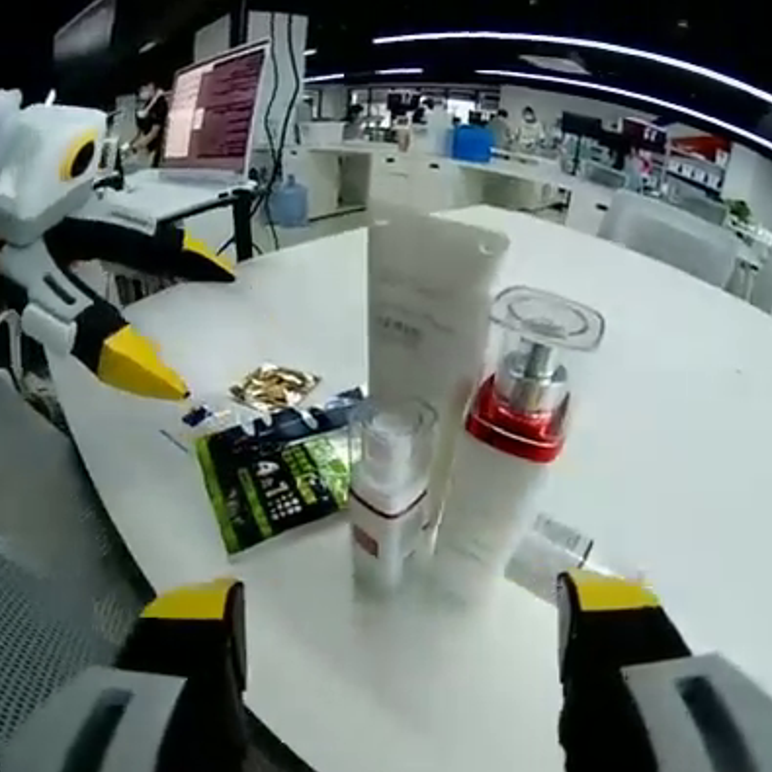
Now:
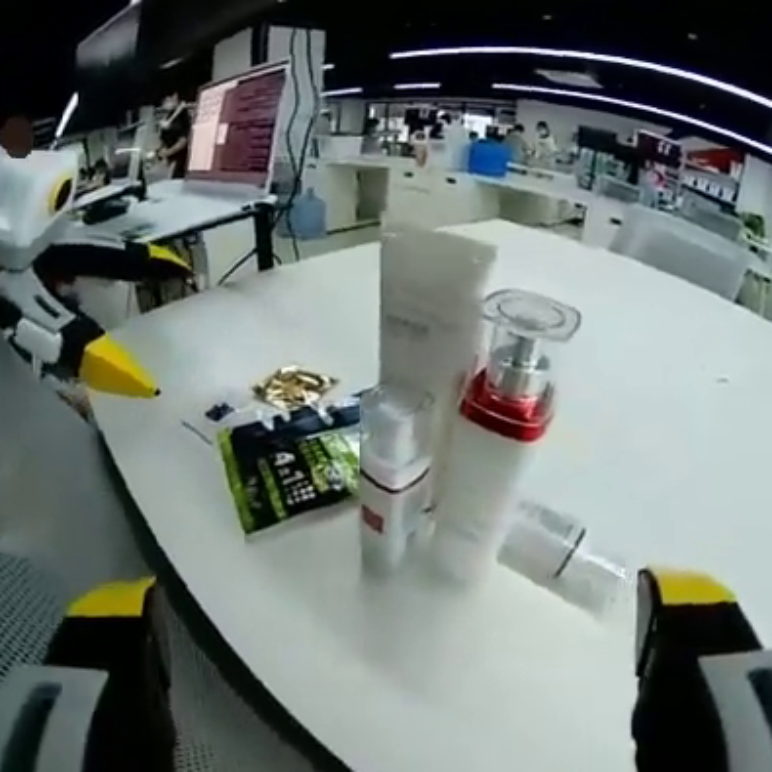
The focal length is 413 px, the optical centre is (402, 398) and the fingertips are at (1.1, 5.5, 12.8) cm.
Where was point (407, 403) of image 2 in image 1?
[404, 422]
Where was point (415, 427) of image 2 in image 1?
[413, 447]
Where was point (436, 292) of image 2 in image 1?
[433, 288]
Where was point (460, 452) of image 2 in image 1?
[463, 468]
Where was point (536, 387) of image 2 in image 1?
[552, 401]
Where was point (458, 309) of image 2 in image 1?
[456, 308]
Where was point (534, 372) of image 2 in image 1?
[550, 384]
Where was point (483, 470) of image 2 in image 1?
[490, 490]
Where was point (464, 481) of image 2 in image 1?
[468, 502]
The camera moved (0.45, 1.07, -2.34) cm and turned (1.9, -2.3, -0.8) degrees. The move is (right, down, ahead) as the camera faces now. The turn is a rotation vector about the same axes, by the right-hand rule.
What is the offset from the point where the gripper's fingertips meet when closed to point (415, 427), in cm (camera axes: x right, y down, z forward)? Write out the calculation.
Match in image 1: (413, 447)
Lens distortion: small
Corrected for the turn = (413, 447) rotated by (-1.9, 2.3, 0.8) degrees = (429, 461)
Disparity in y = 461 − 427 = 34 px
Pixels from centre = 461 − 398 = 63 px
Depth = (focal length × move down − pixels from centre × move ahead) ÷ disparity = (413 × 1.07 − 63 × (-2.34)) ÷ 34 = (441.91 − (-147.42)) ÷ 34 = 589.33 ÷ 34 = 17.3 cm
Right of the camera = (x − centre x) × depth ÷ focal length = (415 − 402) × 17.3 ÷ 413 = 0.5 cm
Down from the camera = (y − centre y) × depth ÷ focal length = (427 − 398) × 17.3 ÷ 413 = 1.2 cm
From the fingertips = (right, down, depth) − fingertips = (0.5, 1.2, 17.3) − (1.1, 5.5, 12.8) = (-0.6, -4.3, 4.5) cm
If I closed now, would that point be between the fingertips? no
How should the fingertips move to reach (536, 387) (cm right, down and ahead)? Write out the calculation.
Match in image 1: (552, 401)
Lens distortion: small
Corrected for the turn = (552, 401) rotated by (-1.9, 2.3, 0.8) degrees = (571, 417)
Disparity in x = 571 − 536 = 35 px
Pixels from centre = 571 − 402 = 169 px
Depth = (focal length × move right − pixels from centre × move ahead) ÷ disparity = (413 × 0.45 − 169 × (-2.34)) ÷ 35 = (185.85 − (-395.46)) ÷ 35 = 581.31 ÷ 35 = 16.6 cm
Right of the camera ≈ 5.6 cm
Down from the camera ≈ -0.4 cm
From the fingertips = (right, down, depth) − fingertips = (5.6, -0.4, 16.6) − (1.1, 5.5, 12.8) = (4.5, -5.9, 3.8) cm
If I closed now, would that point be between the fingertips? no
